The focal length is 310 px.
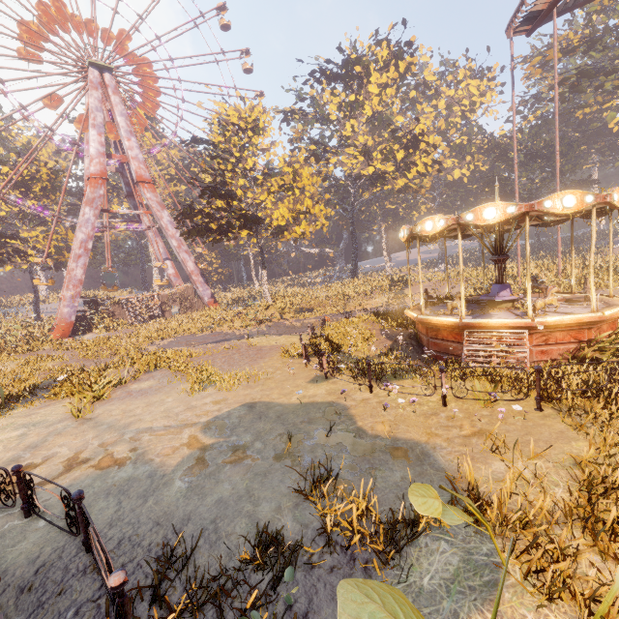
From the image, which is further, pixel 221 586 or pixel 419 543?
pixel 419 543

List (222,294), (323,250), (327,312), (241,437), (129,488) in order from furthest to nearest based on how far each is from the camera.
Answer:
(323,250), (222,294), (327,312), (241,437), (129,488)

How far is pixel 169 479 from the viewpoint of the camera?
6098 millimetres

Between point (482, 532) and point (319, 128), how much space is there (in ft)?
159

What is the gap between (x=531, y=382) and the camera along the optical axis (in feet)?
29.4

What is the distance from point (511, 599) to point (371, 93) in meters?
47.0

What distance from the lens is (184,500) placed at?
5.46 m

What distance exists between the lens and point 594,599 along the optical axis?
3.14 meters

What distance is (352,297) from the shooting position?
33.1 m

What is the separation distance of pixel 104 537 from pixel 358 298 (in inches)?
1146

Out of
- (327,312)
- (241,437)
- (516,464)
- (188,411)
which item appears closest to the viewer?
(516,464)

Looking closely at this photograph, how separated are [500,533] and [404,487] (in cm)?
140

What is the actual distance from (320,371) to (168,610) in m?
7.67

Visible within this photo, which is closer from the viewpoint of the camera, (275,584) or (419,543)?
(275,584)

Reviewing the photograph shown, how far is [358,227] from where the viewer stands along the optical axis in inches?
2530

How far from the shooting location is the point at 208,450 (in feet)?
22.9

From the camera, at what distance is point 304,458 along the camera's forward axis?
6.26 metres

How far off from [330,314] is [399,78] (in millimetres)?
32334

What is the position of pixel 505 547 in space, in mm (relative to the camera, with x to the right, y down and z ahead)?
(2413, 2937, 3812)

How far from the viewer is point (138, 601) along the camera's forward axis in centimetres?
377

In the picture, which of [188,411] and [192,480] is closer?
[192,480]

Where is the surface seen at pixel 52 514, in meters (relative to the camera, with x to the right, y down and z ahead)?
(-4.14, 3.30, 4.99)

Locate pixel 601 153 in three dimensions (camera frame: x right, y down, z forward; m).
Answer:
(43.58, -23.34, 46.25)
